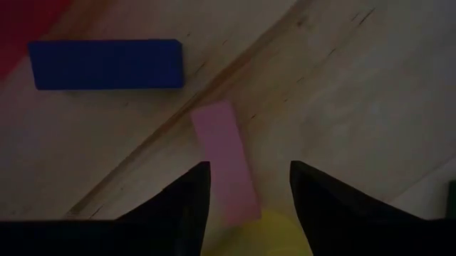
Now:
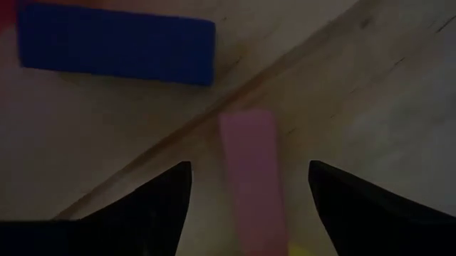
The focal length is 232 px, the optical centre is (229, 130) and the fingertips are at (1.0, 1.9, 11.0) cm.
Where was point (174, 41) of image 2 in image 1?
[150, 58]
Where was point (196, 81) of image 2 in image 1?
[170, 86]
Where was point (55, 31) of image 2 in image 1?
[60, 61]
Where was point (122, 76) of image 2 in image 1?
[114, 89]
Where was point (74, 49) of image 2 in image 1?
[76, 73]
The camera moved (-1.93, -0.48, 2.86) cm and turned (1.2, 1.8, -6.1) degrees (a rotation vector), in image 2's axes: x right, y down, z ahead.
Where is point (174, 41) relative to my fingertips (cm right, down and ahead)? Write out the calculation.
Match in image 1: (150, 58)
Lens distortion: small
Corrected for the turn = (150, 58) rotated by (-1.2, -1.8, 6.1) degrees = (150, 54)
Disparity in x = 150 - 174 = -24 px
Pixels from centre = 150 - 229 = -79 px
Depth = (focal length · move right - pixels from centre · move ahead) / disparity = (232 · (-1.93) - (-79) · 2.86) / (-24) = (-447.76 - (-225.94)) / (-24) = -221.82 / (-24) = 9.2 cm
Right of the camera = (x - centre x) · depth / focal length = (174 - 229) · 9.2 / 232 = -2.2 cm
Down from the camera = (y - centre y) · depth / focal length = (41 - 130) · 9.2 / 232 = -3.5 cm
Offset = (right, down, depth) - fingertips = (-2.2, -3.5, 9.2) - (1.0, 1.9, 11.0) = (-3.2, -5.4, -1.8) cm
Would the fingertips close on that exact spot? no
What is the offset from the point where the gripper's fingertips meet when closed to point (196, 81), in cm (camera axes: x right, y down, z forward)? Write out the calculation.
Match in image 1: (170, 86)
Lens distortion: small
Corrected for the turn = (170, 86) rotated by (-1.2, -1.8, 6.1) degrees = (167, 84)
Disparity in x = 167 - 196 = -29 px
Pixels from centre = 167 - 229 = -62 px
Depth = (focal length · move right - pixels from centre · move ahead) / disparity = (232 · (-1.93) - (-62) · 2.86) / (-29) = (-447.76 - (-177.32)) / (-29) = -270.44 / (-29) = 9.3 cm
Right of the camera = (x - centre x) · depth / focal length = (196 - 229) · 9.3 / 232 = -1.3 cm
Down from the camera = (y - centre y) · depth / focal length = (81 - 130) · 9.3 / 232 = -2.0 cm
Offset = (right, down, depth) - fingertips = (-1.3, -2.0, 9.3) - (1.0, 1.9, 11.0) = (-2.3, -3.9, -1.7) cm
Would the fingertips close on that exact spot? no
